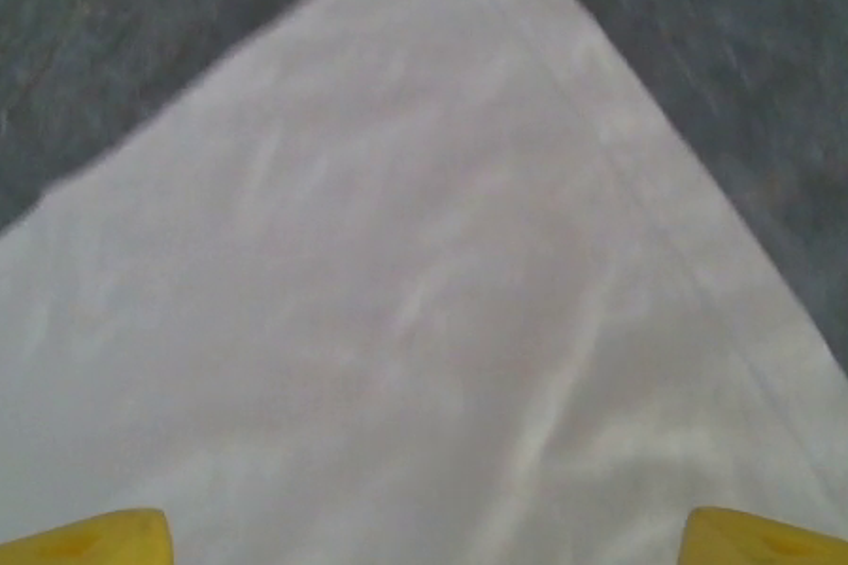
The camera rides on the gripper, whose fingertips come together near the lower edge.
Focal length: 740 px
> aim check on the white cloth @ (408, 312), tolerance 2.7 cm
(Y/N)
N
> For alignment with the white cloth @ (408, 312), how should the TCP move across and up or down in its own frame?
left 0.5 cm and down 4.1 cm
